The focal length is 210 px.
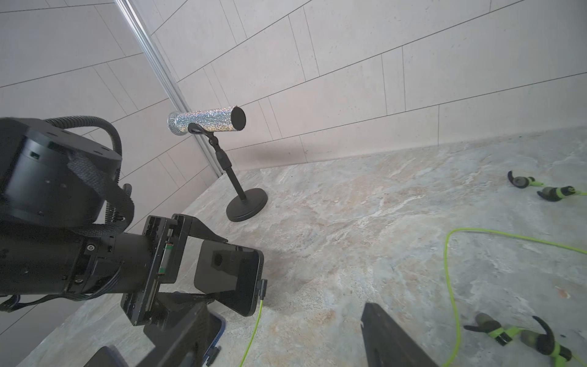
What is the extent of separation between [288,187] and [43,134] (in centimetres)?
44.4

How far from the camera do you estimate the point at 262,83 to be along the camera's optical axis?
0.56m

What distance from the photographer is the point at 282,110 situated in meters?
0.58

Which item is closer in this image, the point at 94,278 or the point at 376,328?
the point at 376,328

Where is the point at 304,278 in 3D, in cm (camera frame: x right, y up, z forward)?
(3.0, -11.9, 31.3)

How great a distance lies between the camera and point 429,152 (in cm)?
43.5

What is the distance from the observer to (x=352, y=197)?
414mm

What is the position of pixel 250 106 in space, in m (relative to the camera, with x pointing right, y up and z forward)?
(-0.102, 0.247, 0.622)

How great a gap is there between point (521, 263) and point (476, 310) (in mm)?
78

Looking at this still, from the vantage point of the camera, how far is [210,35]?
1.811ft

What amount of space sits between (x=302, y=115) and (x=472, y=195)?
398 mm

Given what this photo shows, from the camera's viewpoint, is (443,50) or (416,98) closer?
(443,50)

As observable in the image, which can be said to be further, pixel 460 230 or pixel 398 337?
pixel 460 230

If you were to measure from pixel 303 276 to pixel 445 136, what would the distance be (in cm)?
40.6

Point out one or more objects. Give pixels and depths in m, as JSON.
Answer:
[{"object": "black plug", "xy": [263, 287], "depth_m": 0.231}]

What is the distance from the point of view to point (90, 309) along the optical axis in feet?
1.50

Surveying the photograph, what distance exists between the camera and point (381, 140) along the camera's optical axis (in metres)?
0.50

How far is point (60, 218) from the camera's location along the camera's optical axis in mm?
141
